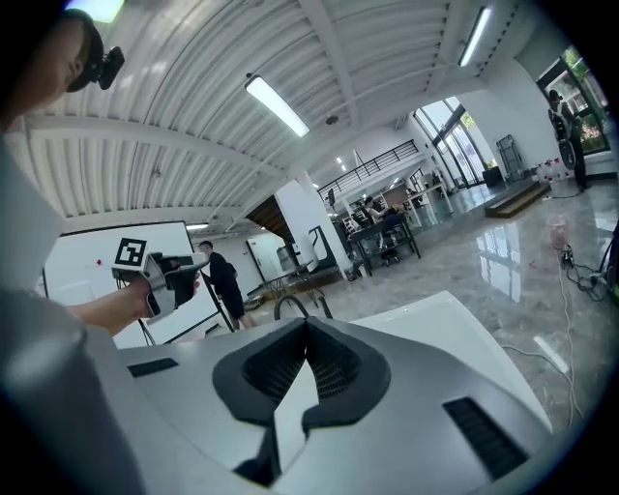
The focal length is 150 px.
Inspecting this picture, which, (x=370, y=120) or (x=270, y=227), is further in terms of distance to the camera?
(x=270, y=227)

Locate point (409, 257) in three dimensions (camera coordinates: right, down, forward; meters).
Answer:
(2.004, 0.230, 2.486)

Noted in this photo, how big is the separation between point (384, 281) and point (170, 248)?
273.5 centimetres

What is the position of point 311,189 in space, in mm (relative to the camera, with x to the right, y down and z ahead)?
(122, -1278, 3146)

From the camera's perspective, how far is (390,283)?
2009mm

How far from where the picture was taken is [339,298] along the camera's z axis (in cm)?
239.4

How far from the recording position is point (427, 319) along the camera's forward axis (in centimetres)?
51.3

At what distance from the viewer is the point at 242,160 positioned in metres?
2.147

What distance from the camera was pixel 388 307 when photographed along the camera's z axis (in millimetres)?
1517

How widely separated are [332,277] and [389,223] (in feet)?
5.668

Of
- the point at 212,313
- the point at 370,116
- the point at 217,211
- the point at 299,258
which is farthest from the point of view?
the point at 299,258

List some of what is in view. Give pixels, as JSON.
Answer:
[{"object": "faucet", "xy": [280, 306]}]

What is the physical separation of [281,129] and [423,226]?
11.564 ft

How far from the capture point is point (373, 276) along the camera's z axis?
2.569 meters

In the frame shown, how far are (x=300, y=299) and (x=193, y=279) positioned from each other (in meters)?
3.189

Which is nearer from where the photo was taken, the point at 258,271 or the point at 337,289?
the point at 337,289

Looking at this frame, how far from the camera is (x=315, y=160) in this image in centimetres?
292.7

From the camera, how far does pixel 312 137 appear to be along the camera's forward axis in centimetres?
252.0
